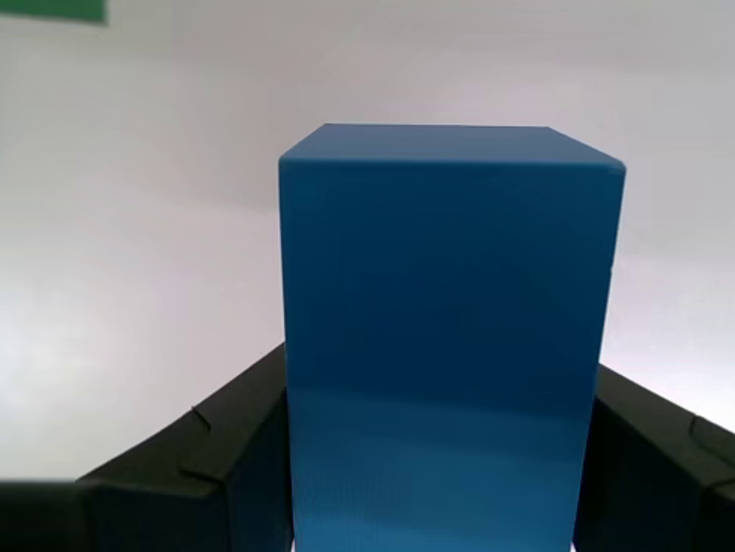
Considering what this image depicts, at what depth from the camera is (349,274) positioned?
73 millimetres

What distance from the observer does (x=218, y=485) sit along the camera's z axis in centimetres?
5.8

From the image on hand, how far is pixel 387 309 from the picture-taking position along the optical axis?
0.243 feet

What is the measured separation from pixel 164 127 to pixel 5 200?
61mm

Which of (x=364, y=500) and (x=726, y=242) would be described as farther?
(x=726, y=242)

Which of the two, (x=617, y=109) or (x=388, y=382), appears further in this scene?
(x=617, y=109)

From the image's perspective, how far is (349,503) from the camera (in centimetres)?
8.5

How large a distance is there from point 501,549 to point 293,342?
0.145ft

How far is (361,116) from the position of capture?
0.174 m

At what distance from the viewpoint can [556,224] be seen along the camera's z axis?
0.225 ft

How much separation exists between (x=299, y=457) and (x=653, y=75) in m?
0.149

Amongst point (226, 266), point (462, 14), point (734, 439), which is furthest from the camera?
point (226, 266)

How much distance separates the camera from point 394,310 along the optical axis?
74 millimetres

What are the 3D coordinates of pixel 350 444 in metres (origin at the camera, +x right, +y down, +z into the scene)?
(-0.002, 0.023, 0.081)

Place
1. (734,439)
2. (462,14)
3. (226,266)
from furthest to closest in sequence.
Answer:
(226,266)
(462,14)
(734,439)

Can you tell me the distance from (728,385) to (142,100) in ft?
0.689

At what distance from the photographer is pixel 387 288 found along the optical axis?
73mm

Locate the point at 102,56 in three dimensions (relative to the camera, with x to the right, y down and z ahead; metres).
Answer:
(-0.081, -0.067, 0.175)

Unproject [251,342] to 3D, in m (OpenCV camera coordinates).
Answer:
(-0.040, 0.023, 0.201)

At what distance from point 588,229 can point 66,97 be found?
0.171m

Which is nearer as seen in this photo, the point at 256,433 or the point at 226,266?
the point at 256,433

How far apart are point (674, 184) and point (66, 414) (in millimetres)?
222

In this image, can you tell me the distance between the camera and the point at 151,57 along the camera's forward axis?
0.174 metres
